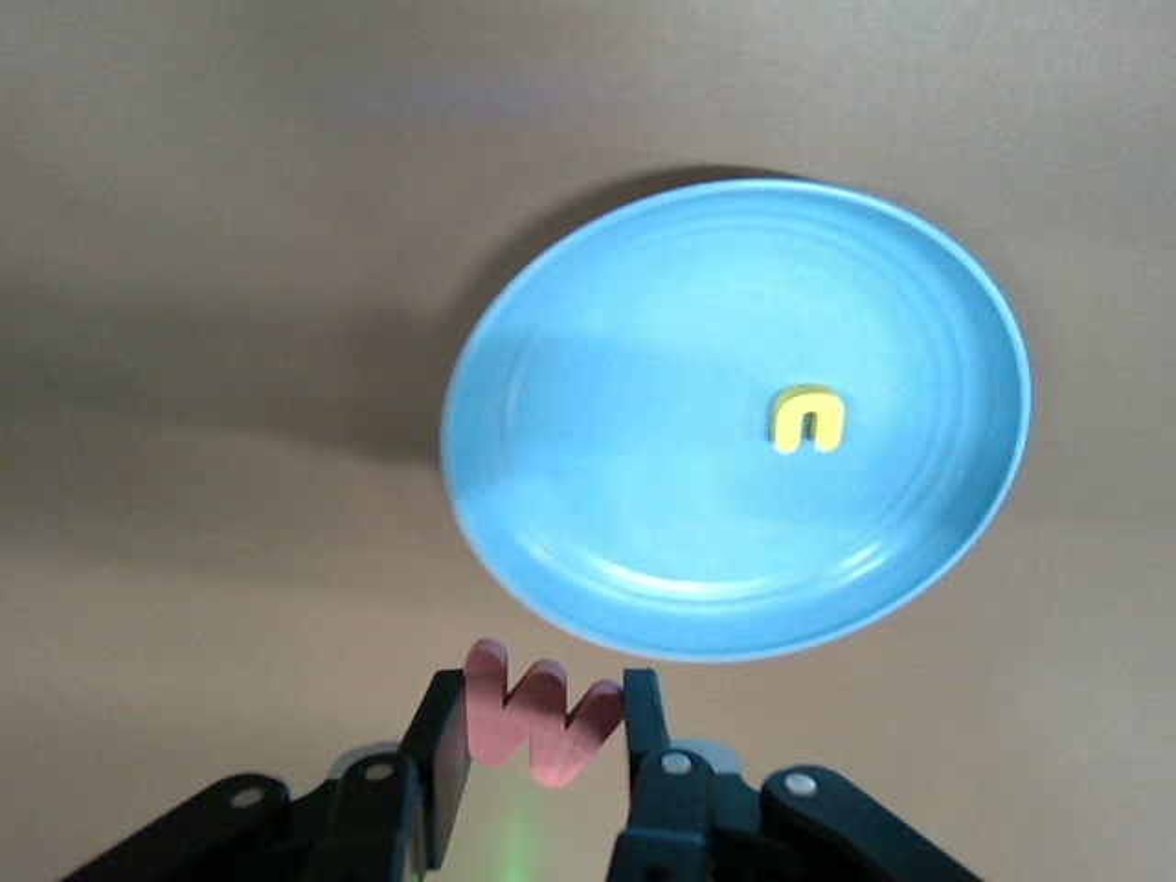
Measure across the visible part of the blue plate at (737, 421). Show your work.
Actual size ~ 19.2 cm
Edges: (457, 512), (1014, 326)
Size in pixels = sqrt((1014 - 457)**2 + (512 - 326)**2) = 587 px
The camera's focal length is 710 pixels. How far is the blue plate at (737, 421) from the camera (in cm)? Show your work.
Depth = focal length * actual size / size in pixels = 710 * 19.2 / 587 = 23.2 cm
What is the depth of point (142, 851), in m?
0.095
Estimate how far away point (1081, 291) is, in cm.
23.2
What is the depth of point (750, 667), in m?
0.339
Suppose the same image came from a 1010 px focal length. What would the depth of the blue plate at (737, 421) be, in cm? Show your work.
Depth = focal length * actual size / size in pixels = 1010 * 19.2 / 587 = 33.0 cm
